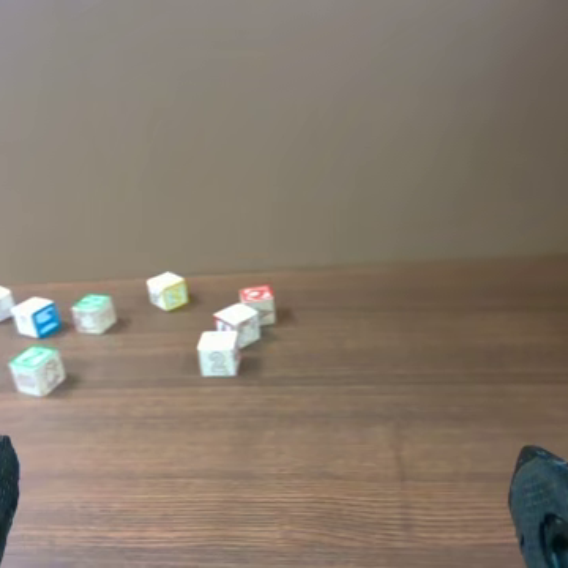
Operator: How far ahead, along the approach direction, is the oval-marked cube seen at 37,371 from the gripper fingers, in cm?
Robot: 28.4 cm
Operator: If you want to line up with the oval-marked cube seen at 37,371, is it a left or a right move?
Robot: left
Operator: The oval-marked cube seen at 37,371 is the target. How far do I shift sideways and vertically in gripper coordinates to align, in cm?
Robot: left 19.3 cm, down 17.3 cm
